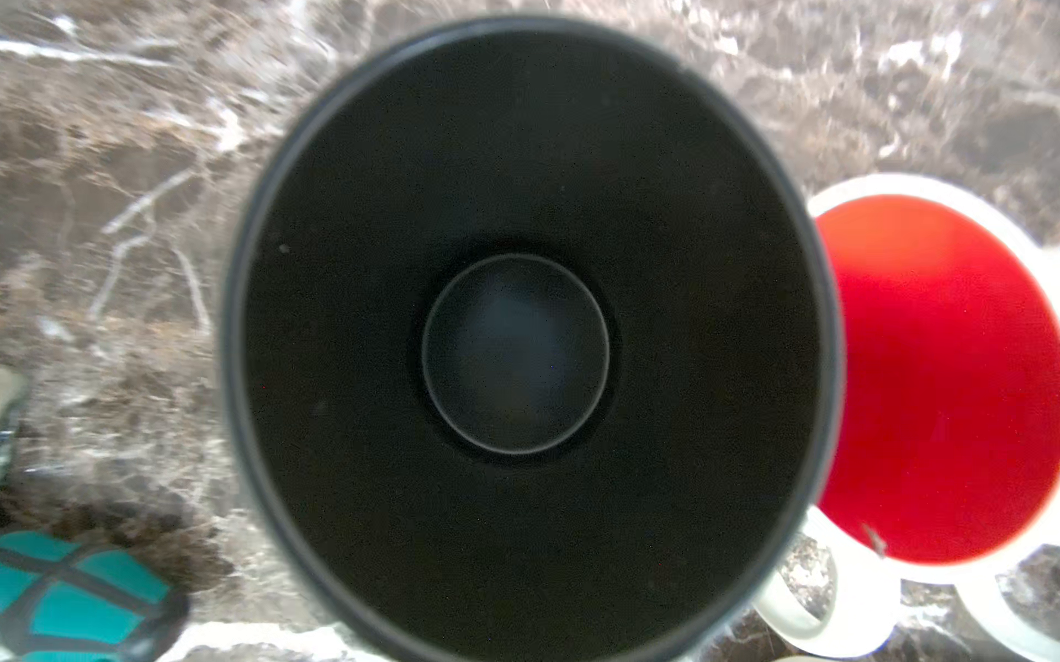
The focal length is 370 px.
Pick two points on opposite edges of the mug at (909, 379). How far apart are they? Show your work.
Real size ≈ 8.5 cm
Opposite edges: (907, 579), (913, 175)
Apparent size = √((913 - 907)² + (579 - 175)²) = 404 px
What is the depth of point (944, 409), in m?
0.11
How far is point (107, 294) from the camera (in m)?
0.15
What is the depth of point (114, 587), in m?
0.12
